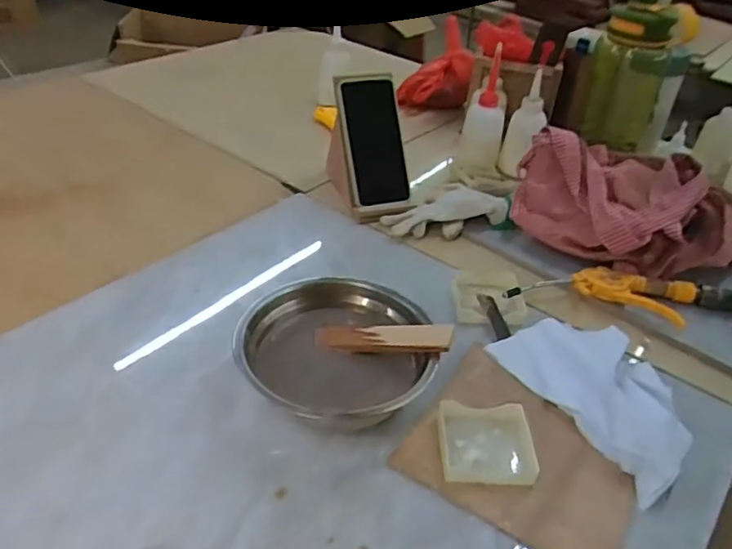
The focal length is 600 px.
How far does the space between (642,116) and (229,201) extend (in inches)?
24.10

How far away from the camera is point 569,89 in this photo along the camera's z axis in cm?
100.4

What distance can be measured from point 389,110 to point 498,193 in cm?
20.1

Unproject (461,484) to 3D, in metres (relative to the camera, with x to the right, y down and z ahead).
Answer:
(0.076, 0.167, 0.479)

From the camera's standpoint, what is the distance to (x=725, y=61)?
1573 mm

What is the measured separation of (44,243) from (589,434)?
63.5cm

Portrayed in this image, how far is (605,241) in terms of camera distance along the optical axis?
701 millimetres

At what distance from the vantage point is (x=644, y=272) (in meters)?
0.713

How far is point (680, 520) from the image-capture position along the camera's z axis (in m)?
0.477

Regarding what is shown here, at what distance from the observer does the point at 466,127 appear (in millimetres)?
933

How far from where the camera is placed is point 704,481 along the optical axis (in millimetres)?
506

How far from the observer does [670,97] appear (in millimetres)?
949

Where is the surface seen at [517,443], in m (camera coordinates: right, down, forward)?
(0.128, 0.143, 0.510)

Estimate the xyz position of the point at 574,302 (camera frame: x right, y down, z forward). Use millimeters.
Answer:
(243, 33, 700)

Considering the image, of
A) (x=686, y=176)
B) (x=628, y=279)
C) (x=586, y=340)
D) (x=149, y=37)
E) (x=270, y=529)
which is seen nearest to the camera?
(x=270, y=529)

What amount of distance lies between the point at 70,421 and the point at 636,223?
2.044ft

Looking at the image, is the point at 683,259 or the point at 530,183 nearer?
the point at 683,259

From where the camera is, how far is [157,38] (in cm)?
203.4

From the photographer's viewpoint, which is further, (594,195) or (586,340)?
(594,195)

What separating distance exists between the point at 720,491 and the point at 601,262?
0.298 m

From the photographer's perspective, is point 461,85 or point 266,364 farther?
point 461,85

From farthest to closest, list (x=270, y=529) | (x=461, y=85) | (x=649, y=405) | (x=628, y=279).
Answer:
(x=461, y=85), (x=628, y=279), (x=649, y=405), (x=270, y=529)

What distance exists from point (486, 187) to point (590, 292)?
269mm
